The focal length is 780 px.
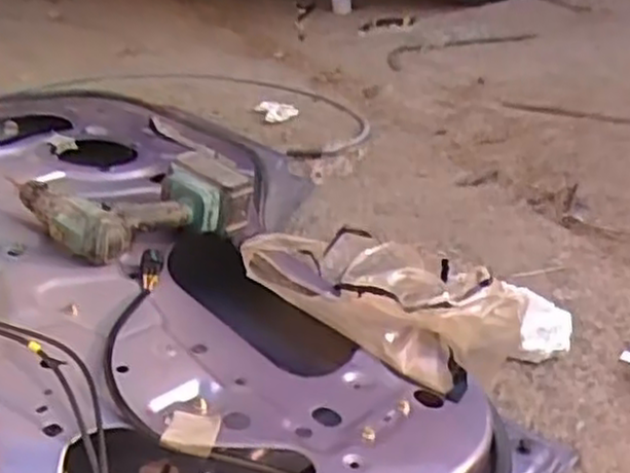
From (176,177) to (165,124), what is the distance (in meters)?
0.389

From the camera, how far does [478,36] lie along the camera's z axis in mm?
2230

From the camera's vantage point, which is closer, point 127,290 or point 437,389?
point 437,389

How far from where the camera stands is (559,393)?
0.928m

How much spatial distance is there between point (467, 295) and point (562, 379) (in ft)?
0.729

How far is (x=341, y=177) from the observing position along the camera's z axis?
1.523 m

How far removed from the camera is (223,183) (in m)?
0.976

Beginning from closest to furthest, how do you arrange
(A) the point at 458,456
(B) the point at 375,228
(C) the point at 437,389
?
1. (A) the point at 458,456
2. (C) the point at 437,389
3. (B) the point at 375,228

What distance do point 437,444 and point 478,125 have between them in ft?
3.794

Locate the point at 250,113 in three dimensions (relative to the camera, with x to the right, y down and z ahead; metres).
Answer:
(-0.154, -0.294, 1.878)

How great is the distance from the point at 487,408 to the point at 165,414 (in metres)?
0.305

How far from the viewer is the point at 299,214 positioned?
1380 mm

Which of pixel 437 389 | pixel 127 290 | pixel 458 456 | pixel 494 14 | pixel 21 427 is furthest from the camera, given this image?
pixel 494 14

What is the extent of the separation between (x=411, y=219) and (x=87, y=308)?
0.659 metres

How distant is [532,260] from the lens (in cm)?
123.7

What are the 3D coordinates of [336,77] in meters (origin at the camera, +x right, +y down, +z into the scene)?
(0.058, -0.422, 2.082)

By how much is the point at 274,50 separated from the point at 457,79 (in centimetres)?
62.8

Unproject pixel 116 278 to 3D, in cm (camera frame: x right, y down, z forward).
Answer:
(-21.9, 4.6, 87.2)

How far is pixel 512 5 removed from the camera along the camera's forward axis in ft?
7.770

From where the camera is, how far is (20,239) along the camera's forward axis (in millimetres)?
933

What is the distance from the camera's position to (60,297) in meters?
0.817

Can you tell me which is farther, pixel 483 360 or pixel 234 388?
pixel 483 360

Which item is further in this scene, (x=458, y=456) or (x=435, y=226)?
(x=435, y=226)
